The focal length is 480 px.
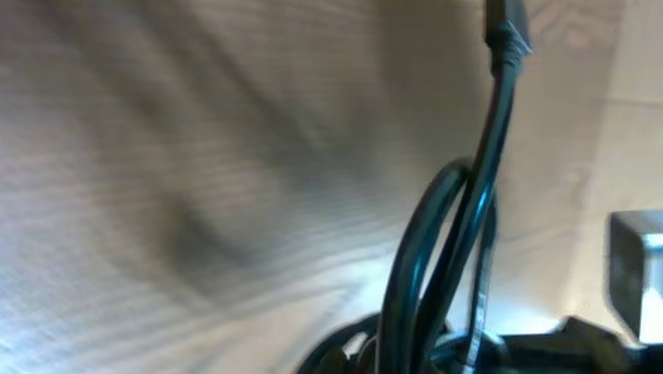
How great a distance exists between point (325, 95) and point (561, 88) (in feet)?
1.363

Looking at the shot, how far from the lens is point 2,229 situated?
15.9 centimetres

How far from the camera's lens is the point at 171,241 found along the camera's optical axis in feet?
0.673

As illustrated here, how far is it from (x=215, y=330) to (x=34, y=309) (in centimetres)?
8.1

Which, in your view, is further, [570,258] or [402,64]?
[570,258]

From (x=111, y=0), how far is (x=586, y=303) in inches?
34.44

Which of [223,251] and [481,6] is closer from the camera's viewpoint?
[223,251]

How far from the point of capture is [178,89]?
0.194 meters

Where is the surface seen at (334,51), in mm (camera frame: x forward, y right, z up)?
(254, 2, 70)

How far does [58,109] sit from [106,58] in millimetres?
23

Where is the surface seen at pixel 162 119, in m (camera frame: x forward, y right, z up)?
(0.191, -0.064, 0.025)

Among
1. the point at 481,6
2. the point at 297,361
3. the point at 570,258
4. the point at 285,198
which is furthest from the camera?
the point at 570,258

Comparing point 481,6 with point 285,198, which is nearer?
point 285,198

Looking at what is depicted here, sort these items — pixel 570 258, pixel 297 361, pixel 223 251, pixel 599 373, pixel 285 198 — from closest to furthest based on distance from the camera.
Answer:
pixel 599 373, pixel 223 251, pixel 285 198, pixel 297 361, pixel 570 258

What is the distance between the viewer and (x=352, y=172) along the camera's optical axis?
286mm

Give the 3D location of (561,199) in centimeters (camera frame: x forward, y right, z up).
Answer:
(66.7, 33.3, -1.8)

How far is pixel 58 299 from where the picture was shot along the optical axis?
6.93 inches

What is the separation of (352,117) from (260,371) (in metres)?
0.149

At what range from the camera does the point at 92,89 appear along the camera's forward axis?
6.73 inches

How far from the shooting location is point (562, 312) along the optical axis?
2.750 ft

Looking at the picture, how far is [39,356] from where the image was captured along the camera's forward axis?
175 millimetres

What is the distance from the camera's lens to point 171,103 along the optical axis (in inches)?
7.60

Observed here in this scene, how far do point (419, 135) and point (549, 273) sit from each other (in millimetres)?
491
